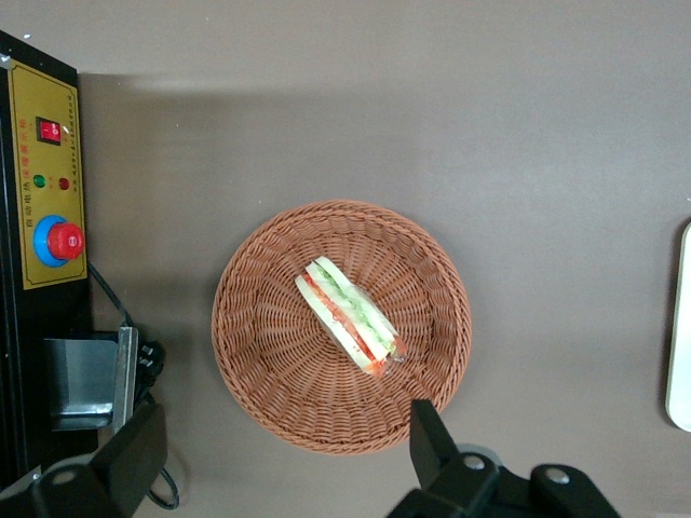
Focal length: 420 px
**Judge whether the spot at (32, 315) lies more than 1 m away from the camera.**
No.

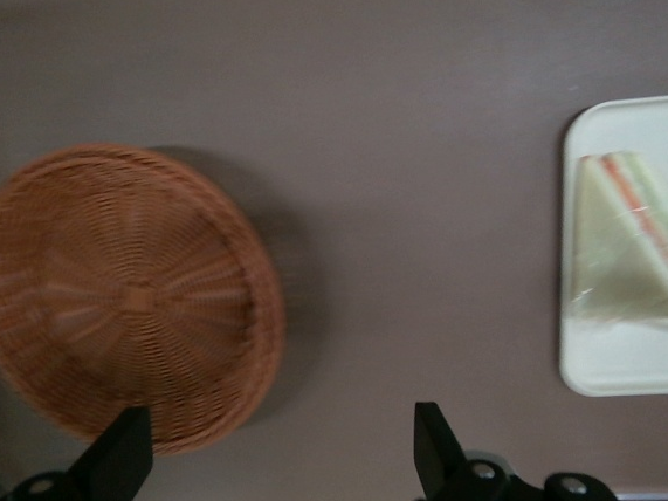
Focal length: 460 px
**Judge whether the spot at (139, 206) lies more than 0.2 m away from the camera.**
Yes.

